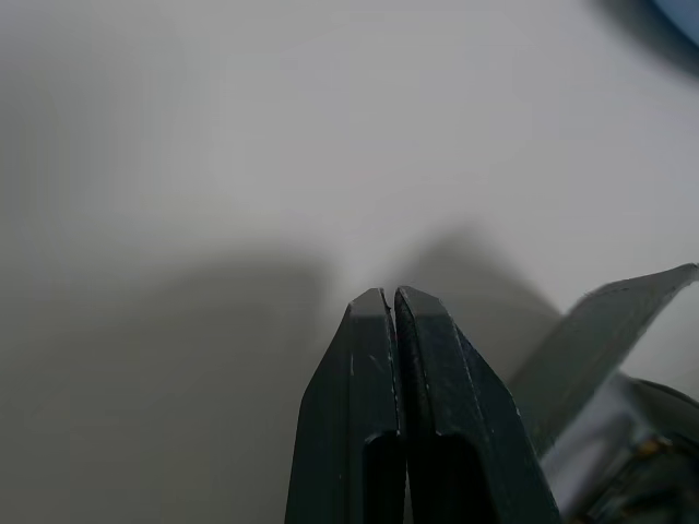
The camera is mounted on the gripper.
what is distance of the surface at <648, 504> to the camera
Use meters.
The range from the camera to the surface at <648, 504> is 0.132 m.
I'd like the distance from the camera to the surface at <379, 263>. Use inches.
Measured from the camera, the surface at <379, 263> is 4.8 in away.
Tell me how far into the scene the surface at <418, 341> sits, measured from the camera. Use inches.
The z-distance from the camera to the surface at <418, 341> is 2.8 in.
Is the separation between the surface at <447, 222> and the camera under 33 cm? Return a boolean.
True
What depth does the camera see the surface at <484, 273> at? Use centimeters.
Measured from the camera, the surface at <484, 273> is 13.2 cm away.
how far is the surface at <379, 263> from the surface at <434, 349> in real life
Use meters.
The vector from the surface at <434, 349> to the surface at <379, 263> has a length of 0.056 m.
